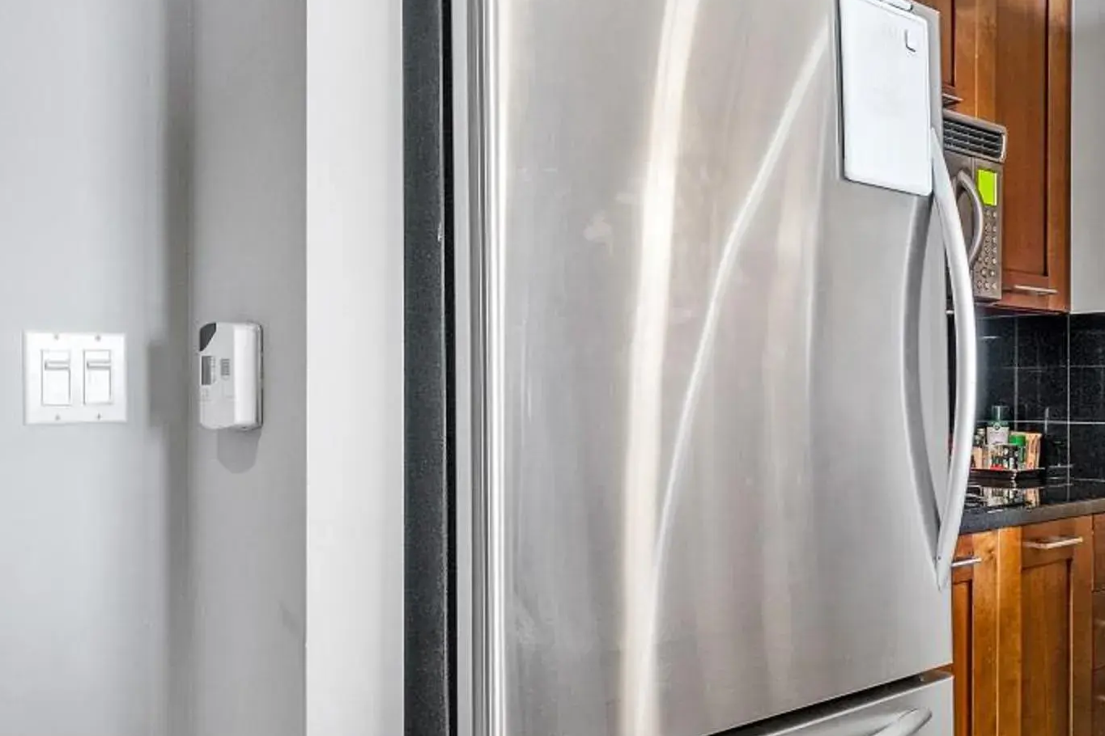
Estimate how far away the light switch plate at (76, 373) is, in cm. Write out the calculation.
Edge pixels: (25, 377), (127, 377)
Physical size ≈ 12.8 cm
Size in pixels = 127 - 25 = 102 px
Focal length ≈ 1040 px
Distance = focal length × physical size / size in pixels = 1040 × 12.8 / 102 = 130.5 cm
